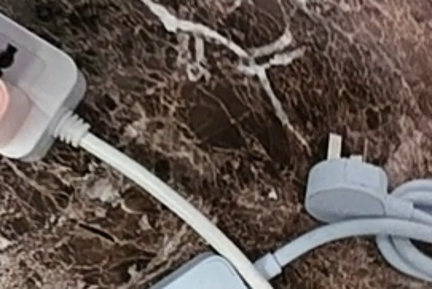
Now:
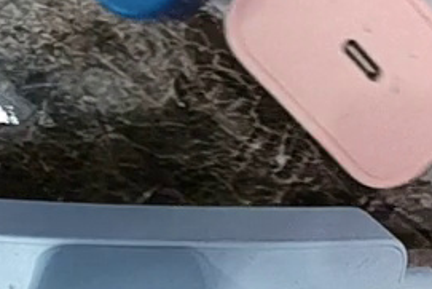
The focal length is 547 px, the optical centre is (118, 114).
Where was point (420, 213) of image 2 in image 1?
[97, 221]
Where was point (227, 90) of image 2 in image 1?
out of view
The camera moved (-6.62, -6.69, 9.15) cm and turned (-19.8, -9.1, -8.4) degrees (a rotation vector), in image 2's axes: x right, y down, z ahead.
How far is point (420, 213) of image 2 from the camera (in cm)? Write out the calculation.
In image 1: (97, 221)
Lens distortion: too large to triangulate
Estimated depth ≈ 15.3 cm
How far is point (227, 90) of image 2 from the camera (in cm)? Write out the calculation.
In image 1: out of view, so can't triangulate
Estimated depth ≈ 15.7 cm
